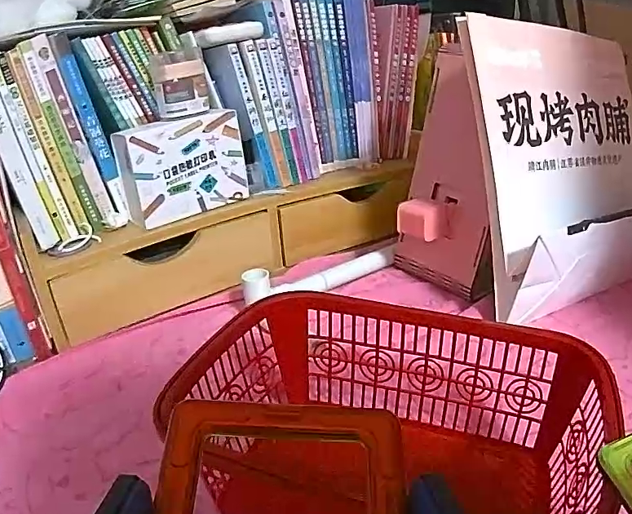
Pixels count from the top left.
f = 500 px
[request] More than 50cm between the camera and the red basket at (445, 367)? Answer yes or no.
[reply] no
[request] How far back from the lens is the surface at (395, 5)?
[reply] about 64.8cm
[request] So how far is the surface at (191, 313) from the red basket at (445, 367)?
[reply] about 26.6cm
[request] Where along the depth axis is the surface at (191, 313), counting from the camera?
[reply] about 47.1cm
